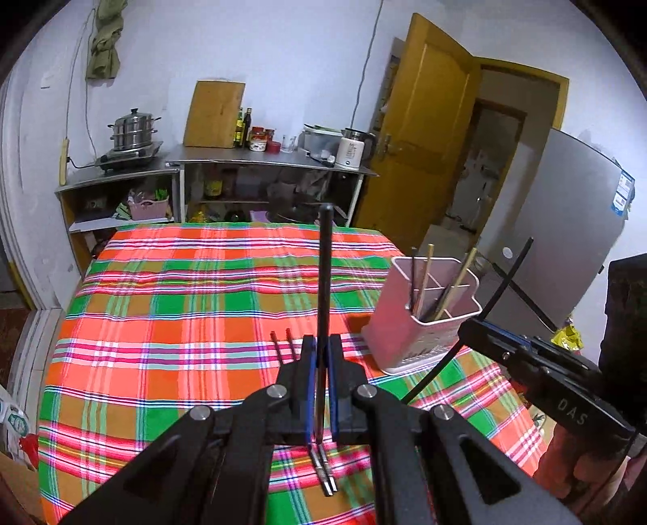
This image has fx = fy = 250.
[request] Could you tell me how far apart pixel x=435, y=385 and pixel x=406, y=313 really are? Measure in millimeters.
[reply] about 146mm
[request] What is the depth value of pixel x=226, y=195? Measure in millimeters.
[reply] about 1430mm
[request] Where along the depth axis is pixel x=406, y=313, counting from the camera? Measure in millimeters.
[reply] about 284mm
[request] How long would a straight line from pixel x=226, y=195 to pixel x=447, y=150 be? Measure in millimeters.
[reply] about 1663mm
[request] What's the distance from my viewpoint to pixel x=447, y=150? Measure in millimeters.
[reply] about 1570mm
